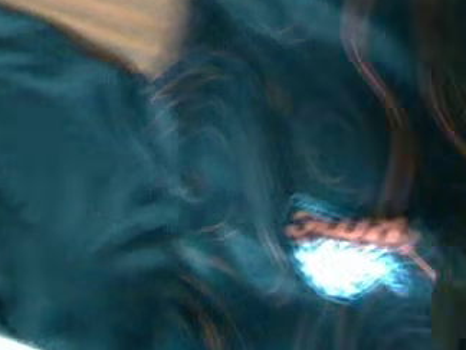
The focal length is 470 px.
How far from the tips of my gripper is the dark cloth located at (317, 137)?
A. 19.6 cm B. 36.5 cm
A.
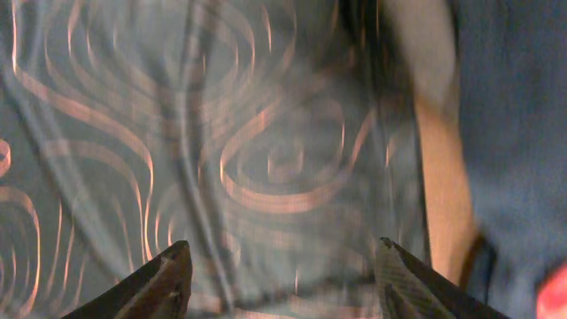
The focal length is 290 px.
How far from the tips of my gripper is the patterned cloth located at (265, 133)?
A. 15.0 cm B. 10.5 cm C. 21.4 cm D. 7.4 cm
B.
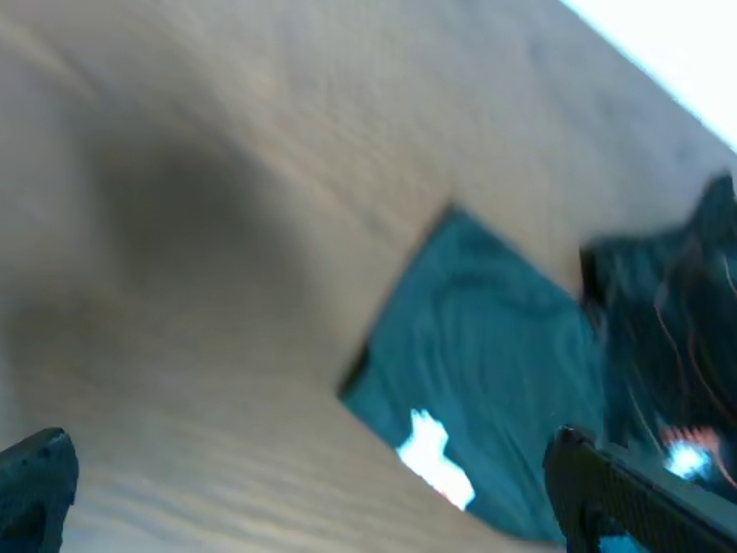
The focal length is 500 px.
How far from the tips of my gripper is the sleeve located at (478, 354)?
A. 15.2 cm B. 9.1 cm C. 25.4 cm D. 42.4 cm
C.
